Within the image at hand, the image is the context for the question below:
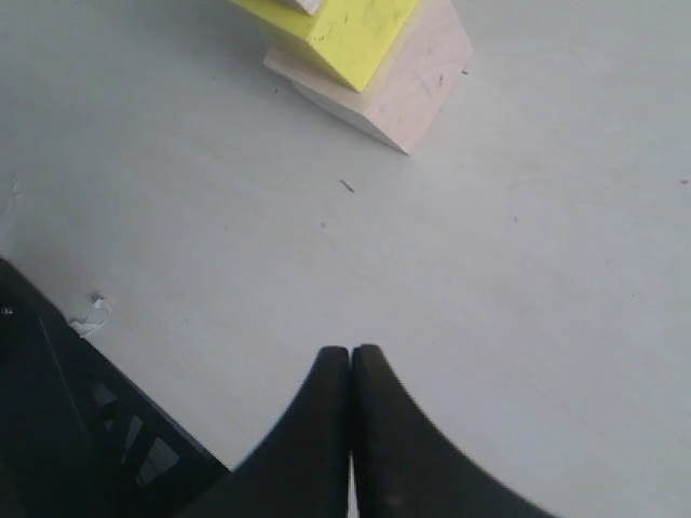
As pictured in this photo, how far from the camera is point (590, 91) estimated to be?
12.23 inches

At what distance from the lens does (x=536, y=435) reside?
29.6 centimetres

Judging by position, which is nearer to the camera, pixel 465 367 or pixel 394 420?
pixel 394 420

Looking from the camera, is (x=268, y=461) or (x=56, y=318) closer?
(x=268, y=461)

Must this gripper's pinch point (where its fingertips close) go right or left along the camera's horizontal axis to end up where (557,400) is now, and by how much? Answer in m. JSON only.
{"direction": "right", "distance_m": 0.116}

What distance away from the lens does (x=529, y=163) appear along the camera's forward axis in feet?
1.048

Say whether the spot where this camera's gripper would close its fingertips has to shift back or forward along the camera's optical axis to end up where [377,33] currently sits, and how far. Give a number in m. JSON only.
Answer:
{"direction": "forward", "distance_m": 0.148}

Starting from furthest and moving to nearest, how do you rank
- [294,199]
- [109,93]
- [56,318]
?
[109,93], [56,318], [294,199]

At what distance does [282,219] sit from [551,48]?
0.690 ft

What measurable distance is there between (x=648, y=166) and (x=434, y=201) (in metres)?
0.119

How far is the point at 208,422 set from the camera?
15.52 inches

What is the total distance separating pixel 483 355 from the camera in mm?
315

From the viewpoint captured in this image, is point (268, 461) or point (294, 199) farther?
point (294, 199)

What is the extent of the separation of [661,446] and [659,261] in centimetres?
9.3

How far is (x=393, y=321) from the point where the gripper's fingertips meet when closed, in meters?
0.226

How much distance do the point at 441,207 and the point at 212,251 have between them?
0.186 metres

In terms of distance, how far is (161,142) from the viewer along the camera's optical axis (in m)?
0.462

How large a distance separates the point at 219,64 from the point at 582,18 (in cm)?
27.6

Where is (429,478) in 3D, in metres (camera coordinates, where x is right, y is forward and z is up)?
(0.011, 0.069, -0.031)

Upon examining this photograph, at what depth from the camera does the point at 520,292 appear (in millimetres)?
310

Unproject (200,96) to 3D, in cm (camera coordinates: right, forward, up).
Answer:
(-12.1, 45.0, 11.9)

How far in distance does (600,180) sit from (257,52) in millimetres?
275

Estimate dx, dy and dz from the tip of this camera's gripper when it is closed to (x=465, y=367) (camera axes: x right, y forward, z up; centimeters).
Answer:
(7.1, 19.8, -4.4)

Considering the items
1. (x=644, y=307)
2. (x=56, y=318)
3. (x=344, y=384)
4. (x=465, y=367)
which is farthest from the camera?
(x=56, y=318)

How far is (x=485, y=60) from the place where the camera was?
34.2 centimetres

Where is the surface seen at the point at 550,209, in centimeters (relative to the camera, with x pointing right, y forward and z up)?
(12.0, 31.0, 1.6)

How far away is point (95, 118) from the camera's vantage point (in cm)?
50.5
